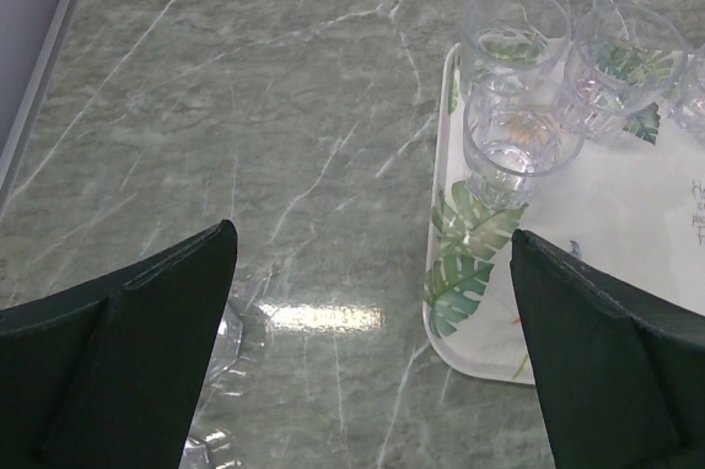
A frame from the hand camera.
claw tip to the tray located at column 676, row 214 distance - 34.9 cm
